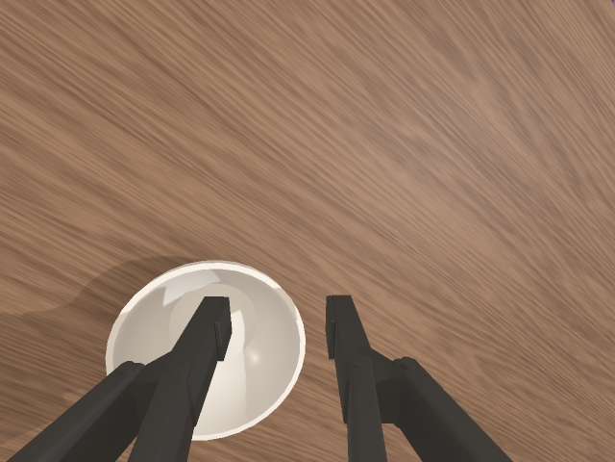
Say the depth of the bowl at [252, 346]. Roughly is fine. Tell me briefly. That's 8 in.
Please tell me the depth of the surface at [607, 425] as seen from the camera. Roughly is fine. Tell me briefly. Depth: 13 in.
Let me check the distance from the bowl at [252, 346] to the surface at [607, 425]. Roughly is fine. Tell me briefly. It comes to 14 in.
Estimate how far from the lens the surface at [310, 391] is. Roughly is fine. Tell me briefly. It's roughly 9 in from the lens.
